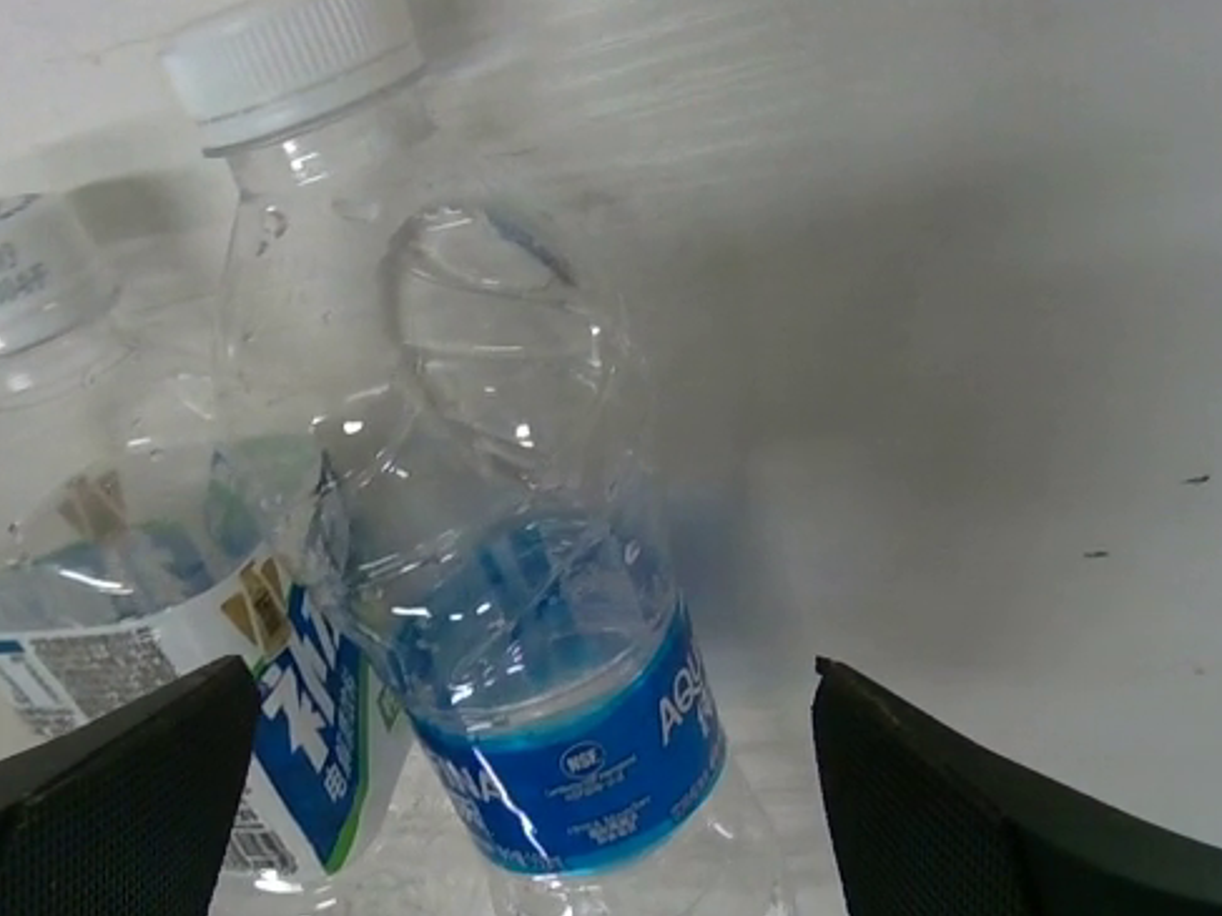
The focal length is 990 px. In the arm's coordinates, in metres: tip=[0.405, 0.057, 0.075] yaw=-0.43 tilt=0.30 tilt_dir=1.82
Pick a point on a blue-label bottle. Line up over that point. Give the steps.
Blue-label bottle: pixel (548, 706)
Where the gripper would land: (548, 626)
Gap right in the image ≈ 0.002 m
Gap up in the image ≈ -0.011 m
Image right, in the arm's axes = (cos(yaw), sin(yaw)) = (cos(-0.43), sin(-0.43)) = (0.909, -0.417)
Image up, in the arm's axes = (-sin(yaw), cos(yaw)) = (0.417, 0.909)
Move = gap right * image right + gap up * image up = 0.002 * (0.909, -0.417) + (-0.011) * (0.417, 0.909) = (-0.003, -0.011) m
New position = tip + move = (0.405, 0.057) + (-0.003, -0.011) = (0.402, 0.046) m
Length of the move = sqrt((-0.003)^2 + (-0.011)^2) = 0.011 m
Lined up already (within 0.02 m)? 0.011 < 0.02, so yes
